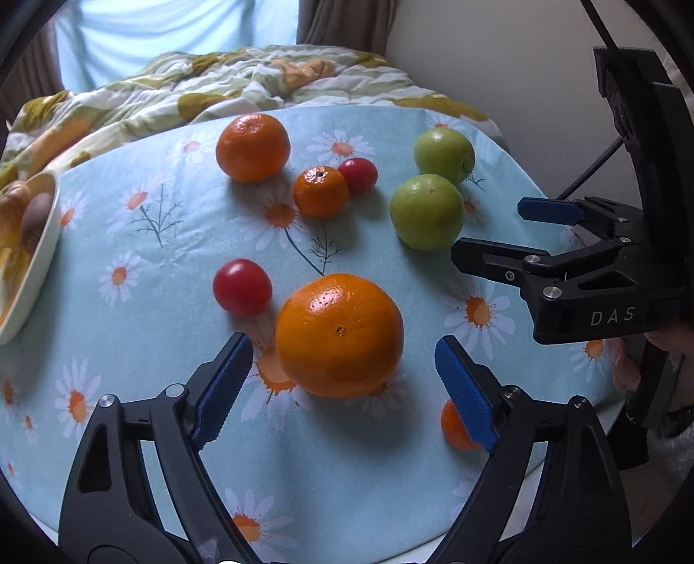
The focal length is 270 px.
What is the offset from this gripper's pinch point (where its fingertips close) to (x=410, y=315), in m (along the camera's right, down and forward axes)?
(0.041, -0.004, 0.030)

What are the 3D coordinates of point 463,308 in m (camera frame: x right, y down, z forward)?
(0.081, 0.029, 0.169)

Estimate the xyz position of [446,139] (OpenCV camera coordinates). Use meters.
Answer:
(0.084, -0.104, 0.192)

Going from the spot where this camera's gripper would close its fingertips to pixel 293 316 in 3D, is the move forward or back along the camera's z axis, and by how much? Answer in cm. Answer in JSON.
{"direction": "back", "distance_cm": 2.3}

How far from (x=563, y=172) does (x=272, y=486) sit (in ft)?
2.843

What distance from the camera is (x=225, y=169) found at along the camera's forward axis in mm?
173

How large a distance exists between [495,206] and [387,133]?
13.6 centimetres

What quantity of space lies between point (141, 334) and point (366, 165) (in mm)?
194

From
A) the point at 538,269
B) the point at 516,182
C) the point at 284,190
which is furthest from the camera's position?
the point at 516,182

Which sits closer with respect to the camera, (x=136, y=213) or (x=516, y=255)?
(x=516, y=255)

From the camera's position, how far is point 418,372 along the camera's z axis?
0.143 meters

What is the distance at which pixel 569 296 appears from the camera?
67 mm

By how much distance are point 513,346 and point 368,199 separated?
15.7cm

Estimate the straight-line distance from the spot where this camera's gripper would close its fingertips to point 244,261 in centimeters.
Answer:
6.5

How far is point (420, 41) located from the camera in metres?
0.807

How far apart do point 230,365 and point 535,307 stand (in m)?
0.111

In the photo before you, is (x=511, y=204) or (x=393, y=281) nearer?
(x=393, y=281)

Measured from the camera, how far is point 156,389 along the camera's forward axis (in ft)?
0.365

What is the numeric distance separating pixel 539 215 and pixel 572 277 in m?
0.114

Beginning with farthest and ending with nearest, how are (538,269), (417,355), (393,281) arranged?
1. (393,281)
2. (417,355)
3. (538,269)

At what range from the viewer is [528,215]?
0.177 meters

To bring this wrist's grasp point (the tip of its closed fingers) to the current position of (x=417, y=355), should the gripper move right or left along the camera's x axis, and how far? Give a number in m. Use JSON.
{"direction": "right", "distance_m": 0.043}

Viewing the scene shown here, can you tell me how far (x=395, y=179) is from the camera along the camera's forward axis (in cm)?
22.0

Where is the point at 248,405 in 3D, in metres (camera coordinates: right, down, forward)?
(-0.051, 0.073, 0.120)

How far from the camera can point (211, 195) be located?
0.599 ft

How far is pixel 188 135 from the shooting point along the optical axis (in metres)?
0.219
